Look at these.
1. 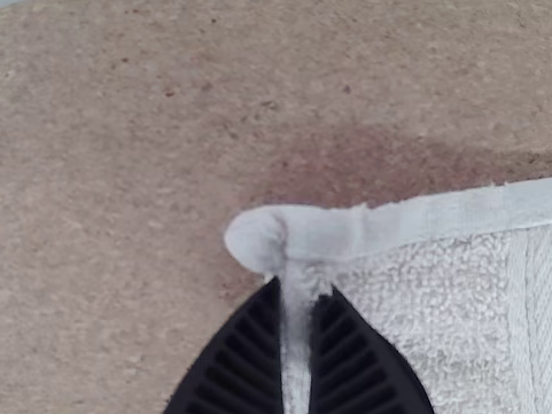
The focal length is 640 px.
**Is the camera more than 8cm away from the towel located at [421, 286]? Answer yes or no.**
Yes

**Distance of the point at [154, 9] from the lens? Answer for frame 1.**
12.1cm

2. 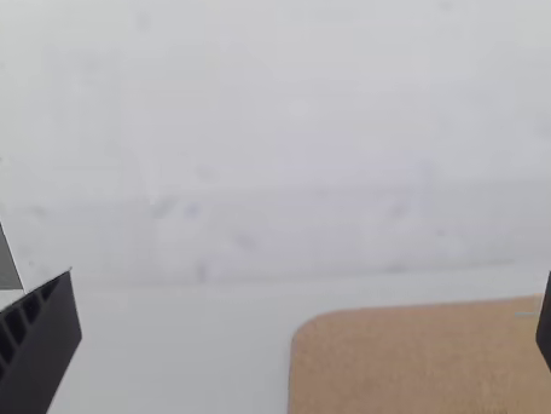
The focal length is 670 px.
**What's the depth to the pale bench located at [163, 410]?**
41.4cm

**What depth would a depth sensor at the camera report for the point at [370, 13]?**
68.7cm

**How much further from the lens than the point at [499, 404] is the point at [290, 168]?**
41.6cm

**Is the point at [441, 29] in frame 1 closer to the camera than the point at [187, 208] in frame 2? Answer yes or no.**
Yes

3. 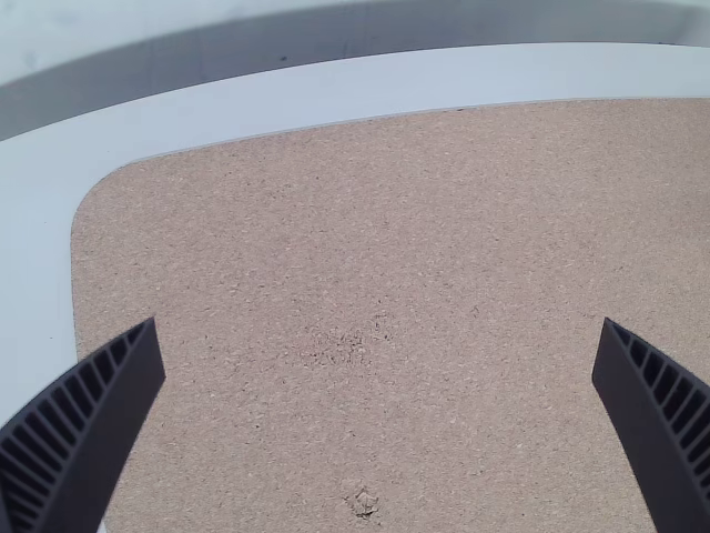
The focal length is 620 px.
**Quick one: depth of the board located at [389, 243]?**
29.3cm

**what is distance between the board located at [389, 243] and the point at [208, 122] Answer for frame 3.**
12.1cm

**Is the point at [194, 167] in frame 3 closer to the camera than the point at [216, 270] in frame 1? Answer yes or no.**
No

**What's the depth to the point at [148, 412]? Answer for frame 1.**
12.4cm

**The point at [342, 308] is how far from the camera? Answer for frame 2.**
48.8cm

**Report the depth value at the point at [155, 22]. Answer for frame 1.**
12.1cm

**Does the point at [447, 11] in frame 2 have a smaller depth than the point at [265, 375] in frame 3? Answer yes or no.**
No

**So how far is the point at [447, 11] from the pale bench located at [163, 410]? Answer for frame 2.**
50.5cm

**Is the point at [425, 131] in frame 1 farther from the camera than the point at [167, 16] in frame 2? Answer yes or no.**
No

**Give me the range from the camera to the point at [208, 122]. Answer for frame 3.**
31.1cm

